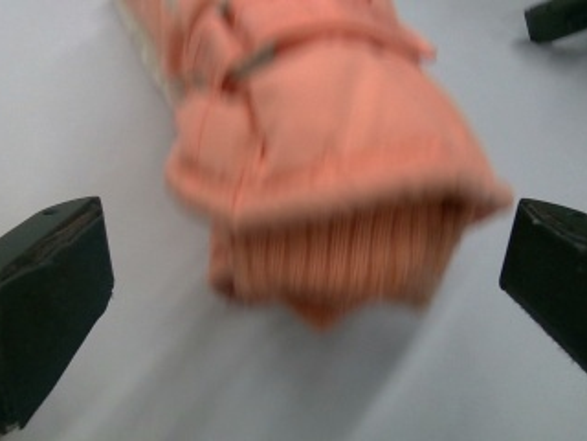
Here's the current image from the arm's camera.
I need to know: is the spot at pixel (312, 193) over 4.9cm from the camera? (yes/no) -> Yes.
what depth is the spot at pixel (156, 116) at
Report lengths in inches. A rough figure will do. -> 8
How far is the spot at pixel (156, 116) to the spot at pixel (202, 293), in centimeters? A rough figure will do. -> 9
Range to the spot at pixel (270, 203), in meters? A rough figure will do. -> 0.10
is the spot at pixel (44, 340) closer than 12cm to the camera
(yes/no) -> Yes.
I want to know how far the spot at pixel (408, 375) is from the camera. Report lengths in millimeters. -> 160
